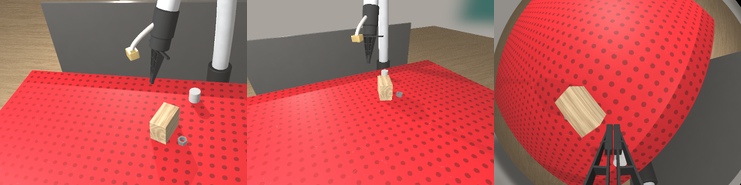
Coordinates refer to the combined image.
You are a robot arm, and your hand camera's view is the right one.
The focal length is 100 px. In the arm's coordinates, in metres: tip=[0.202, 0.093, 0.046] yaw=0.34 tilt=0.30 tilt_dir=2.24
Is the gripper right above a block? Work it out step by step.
Block: at (580, 109)
Going straight down, the gripper lands at: (618, 104)
Offset right in the image ≈ -0.068 m
Offset up in the image ≈ 0.002 m
Image right, in the arm's axes = (cos(yaw), sin(yaw)) = (cos(0.34), sin(0.34)) = (0.943, 0.333)
Image up, in the arm's axes = (-sin(yaw), cos(yaw)) = (-0.333, 0.943)
Move = offset right × image right + offset up × image up = -0.068 × (0.943, 0.333) + 0.002 × (-0.333, 0.943) = (-0.065, -0.021) m
Target = tip + move = (0.202, 0.093) + (-0.065, -0.021) = (0.137, 0.072) m
Length of the move = √((-0.065)² + (-0.021)²) = 0.068 m
Lined up (within 0.02 m)? 0.068 ≥ 0.02, so no
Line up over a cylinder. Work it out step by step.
Cylinder: at (621, 159)
Going straight down, the gripper lands at: (618, 104)
Offset right in the image ≈ 0.014 m
Offset up in the image ≈ -0.148 m
Image right, in the arm's axes = (cos(yaw), sin(yaw)) = (cos(0.34), sin(0.34)) = (0.943, 0.333)
Image up, in the arm's axes = (-sin(yaw), cos(yaw)) = (-0.333, 0.943)
Move = offset right × image right + offset up × image up = 0.014 × (0.943, 0.333) + (-0.148) × (-0.333, 0.943) = (0.062, -0.135) m
Target = tip + move = (0.202, 0.093) + (0.062, -0.135) = (0.264, -0.042) m
Length of the move = √(0.062² + (-0.135)²) = 0.149 m
Lined up before the move (within 0.02 m)? 0.149 ≥ 0.02, so no
